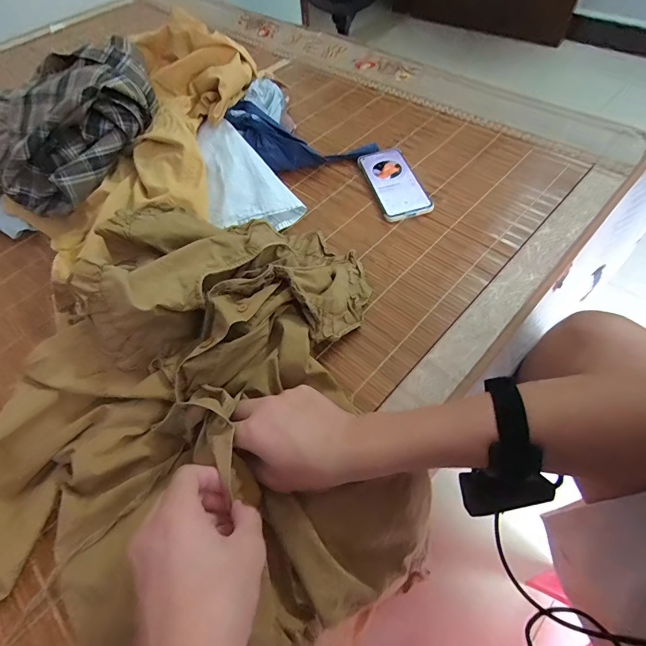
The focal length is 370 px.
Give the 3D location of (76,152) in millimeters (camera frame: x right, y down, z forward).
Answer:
(-355, -245, 534)

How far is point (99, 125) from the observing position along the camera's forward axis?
21.43 inches

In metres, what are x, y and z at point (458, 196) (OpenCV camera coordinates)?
(0.209, -0.194, 0.571)

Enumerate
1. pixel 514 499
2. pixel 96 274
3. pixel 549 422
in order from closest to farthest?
pixel 549 422, pixel 514 499, pixel 96 274

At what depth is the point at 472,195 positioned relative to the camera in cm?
57.2

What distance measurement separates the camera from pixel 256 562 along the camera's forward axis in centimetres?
24.3

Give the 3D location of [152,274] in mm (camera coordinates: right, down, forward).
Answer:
(-179, -51, 390)

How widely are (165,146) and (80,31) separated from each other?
86.0 cm

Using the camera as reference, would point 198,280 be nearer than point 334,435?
No

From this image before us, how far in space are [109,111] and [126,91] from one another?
0.037 meters

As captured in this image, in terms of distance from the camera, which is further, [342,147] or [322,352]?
[342,147]

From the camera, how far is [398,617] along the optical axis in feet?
2.271

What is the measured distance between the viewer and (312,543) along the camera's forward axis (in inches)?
12.28

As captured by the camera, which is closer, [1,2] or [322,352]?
[322,352]

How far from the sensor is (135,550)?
24.1 centimetres

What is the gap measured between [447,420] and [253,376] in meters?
0.195

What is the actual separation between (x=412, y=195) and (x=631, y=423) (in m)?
0.411

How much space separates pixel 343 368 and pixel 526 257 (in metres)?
0.286

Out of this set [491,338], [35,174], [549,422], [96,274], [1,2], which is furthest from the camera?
[1,2]

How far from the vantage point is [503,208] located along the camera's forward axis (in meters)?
0.550

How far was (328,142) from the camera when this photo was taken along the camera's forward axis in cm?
68.0

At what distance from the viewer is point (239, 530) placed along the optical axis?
0.260 m

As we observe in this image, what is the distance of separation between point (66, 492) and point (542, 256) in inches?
23.69
